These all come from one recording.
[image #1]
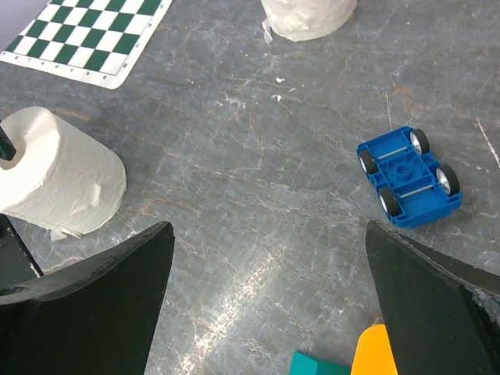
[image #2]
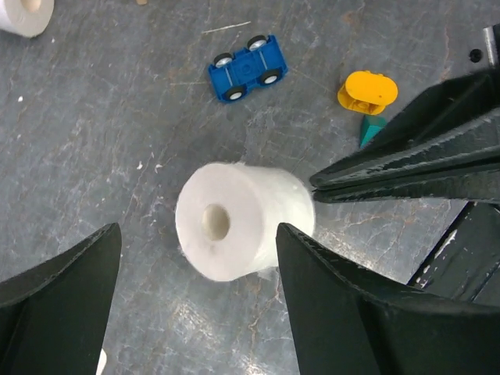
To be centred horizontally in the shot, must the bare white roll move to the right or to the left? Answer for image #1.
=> right
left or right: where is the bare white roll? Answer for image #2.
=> left
